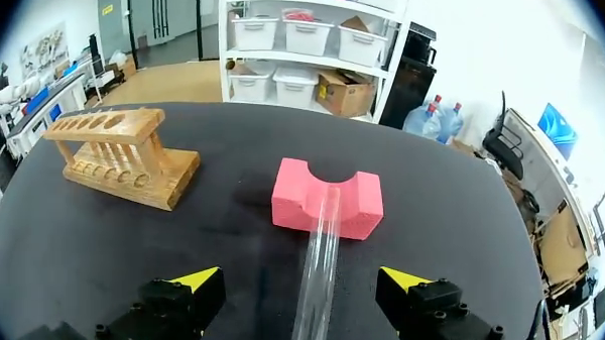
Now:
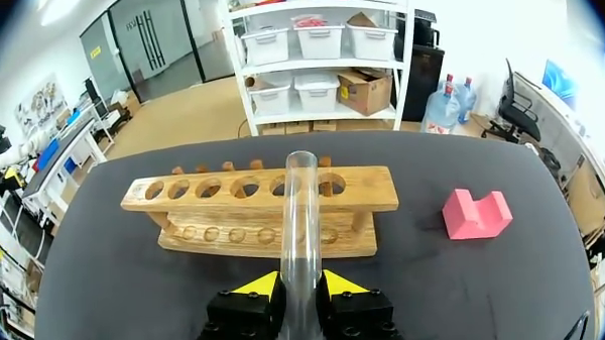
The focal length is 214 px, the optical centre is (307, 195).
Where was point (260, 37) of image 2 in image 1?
[249, 23]
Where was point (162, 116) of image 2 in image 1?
[152, 85]
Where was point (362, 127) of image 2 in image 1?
hidden
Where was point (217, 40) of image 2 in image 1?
hidden
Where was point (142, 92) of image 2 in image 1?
[142, 58]
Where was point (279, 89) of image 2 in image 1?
[258, 77]
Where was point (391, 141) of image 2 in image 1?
[276, 115]
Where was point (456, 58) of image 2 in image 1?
[450, 80]
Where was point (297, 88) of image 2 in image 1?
[276, 79]
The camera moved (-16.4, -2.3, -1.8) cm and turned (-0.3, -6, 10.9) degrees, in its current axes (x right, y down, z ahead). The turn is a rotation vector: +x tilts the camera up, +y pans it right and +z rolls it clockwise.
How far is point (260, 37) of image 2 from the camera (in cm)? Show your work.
Match in image 1: (249, 23)
Lens distortion: too large to triangulate
Depth by eye ≈ 101.1 cm
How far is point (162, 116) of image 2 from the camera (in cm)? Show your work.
Match in image 1: (152, 85)
Lens distortion: too large to triangulate
Depth by eye ≈ 225.3 cm
